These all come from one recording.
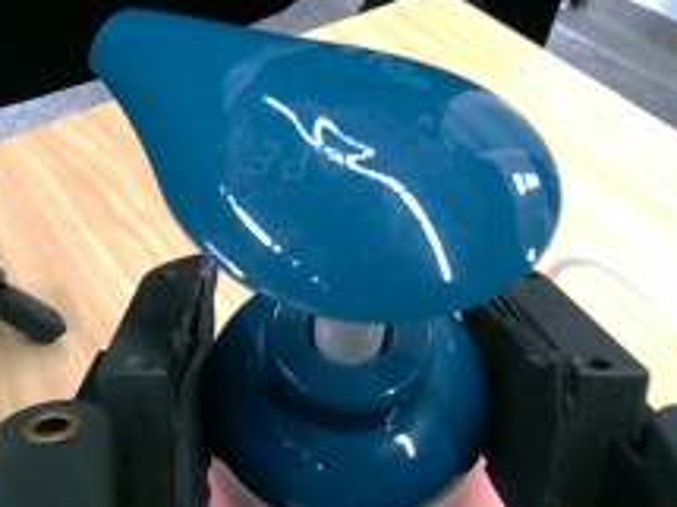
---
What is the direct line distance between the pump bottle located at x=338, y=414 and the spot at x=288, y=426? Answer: 7 mm.
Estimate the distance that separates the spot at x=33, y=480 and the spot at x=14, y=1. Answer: 1381 mm.
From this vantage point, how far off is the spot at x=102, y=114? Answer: 521 mm.
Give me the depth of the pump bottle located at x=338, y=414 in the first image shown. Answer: 78 mm.
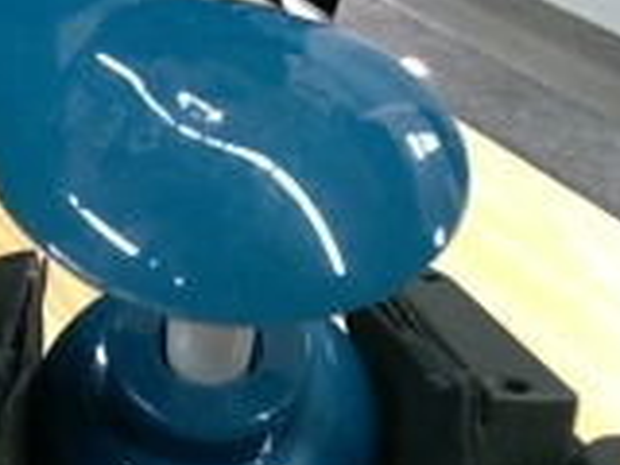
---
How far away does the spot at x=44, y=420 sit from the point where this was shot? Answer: 84 mm.
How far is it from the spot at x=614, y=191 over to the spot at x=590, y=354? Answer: 1203 mm.
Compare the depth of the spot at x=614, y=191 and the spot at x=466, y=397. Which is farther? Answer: The spot at x=614, y=191.
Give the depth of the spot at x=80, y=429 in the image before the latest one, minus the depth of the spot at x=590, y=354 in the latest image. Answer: -375 mm.
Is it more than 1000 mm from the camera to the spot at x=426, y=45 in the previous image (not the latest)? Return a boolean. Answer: False
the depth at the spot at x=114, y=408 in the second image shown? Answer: 81 mm.
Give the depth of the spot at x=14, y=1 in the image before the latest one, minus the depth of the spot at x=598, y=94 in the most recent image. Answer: -534 mm.
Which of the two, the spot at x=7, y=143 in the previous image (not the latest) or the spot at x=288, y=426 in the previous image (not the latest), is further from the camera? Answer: The spot at x=7, y=143 in the previous image (not the latest).
